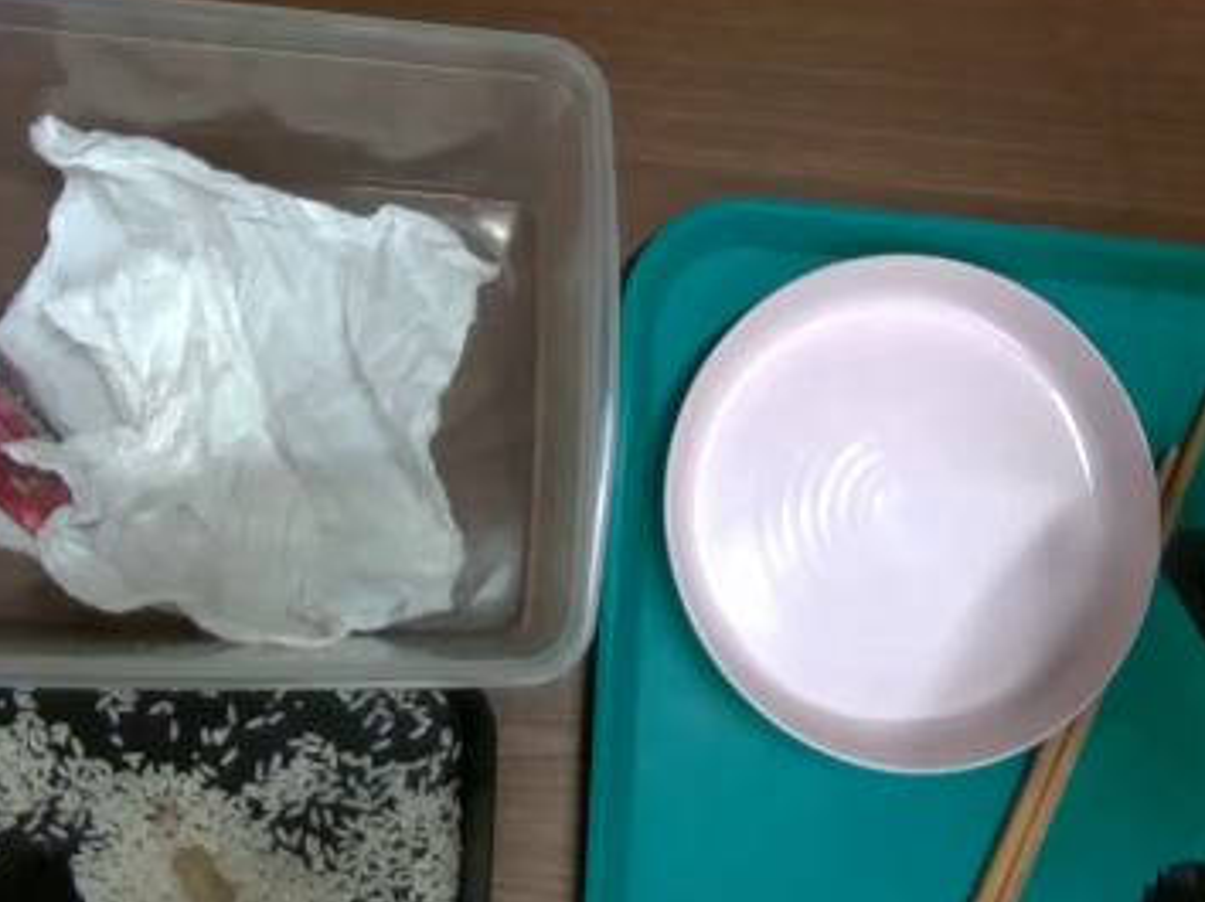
the plate seen at (x=910, y=488), width
Report lengths in cm.
=> 18.6
need distance the white napkin seen at (x=229, y=335) to the plate seen at (x=910, y=488)
Report lengths in cm.
=> 25.1
